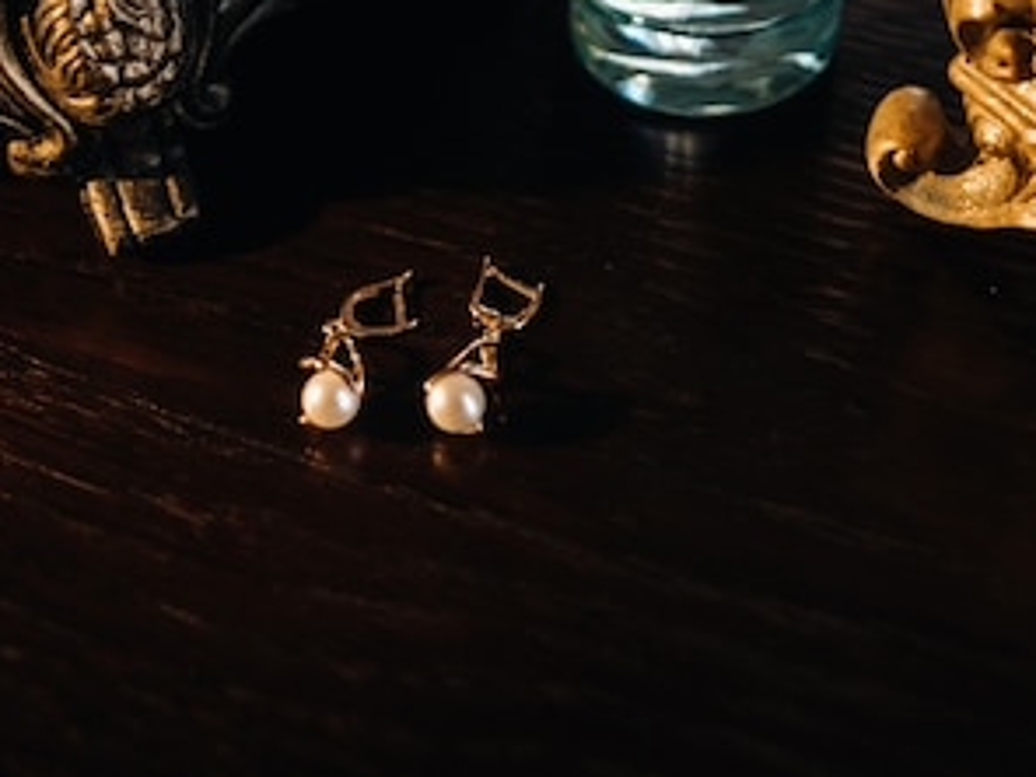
Looking through the camera, the pearl earring located at (481, 355) is about 48.9 centimetres away.
The estimated depth of the spot at pixel (1030, 369) from the camera is 49.0 centimetres.
The camera is separated from the spot at pixel (757, 397) by 48.7 centimetres.
The scene depth at the spot at pixel (96, 253) is 50.4 centimetres.
The distance from the camera to the spot at pixel (565, 488) is 47.6 centimetres.
Measured point to point, the spot at pixel (565, 488) and the pearl earring located at (481, 355) are 2.2 centimetres apart.
The distance of the spot at pixel (757, 397) from the spot at pixel (96, 253) is about 8.5 centimetres.
